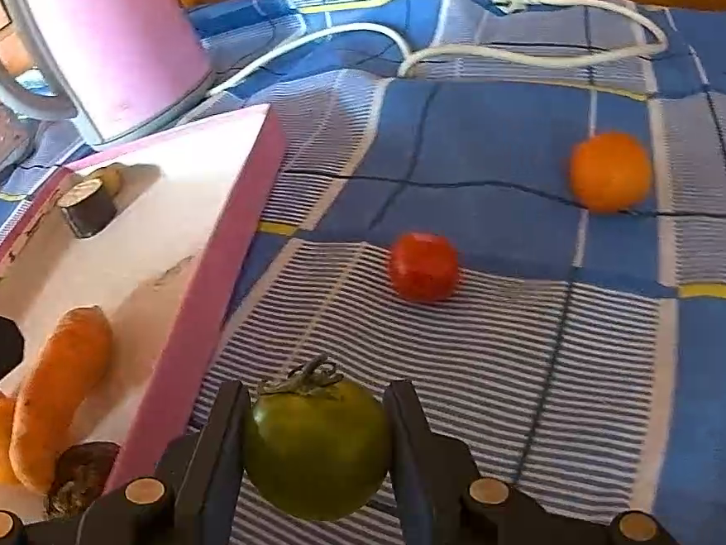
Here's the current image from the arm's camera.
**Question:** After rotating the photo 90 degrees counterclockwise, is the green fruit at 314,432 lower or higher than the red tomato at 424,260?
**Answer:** lower

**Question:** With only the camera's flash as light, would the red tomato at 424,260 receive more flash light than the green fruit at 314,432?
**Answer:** no

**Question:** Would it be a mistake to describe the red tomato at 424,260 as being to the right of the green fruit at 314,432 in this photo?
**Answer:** no

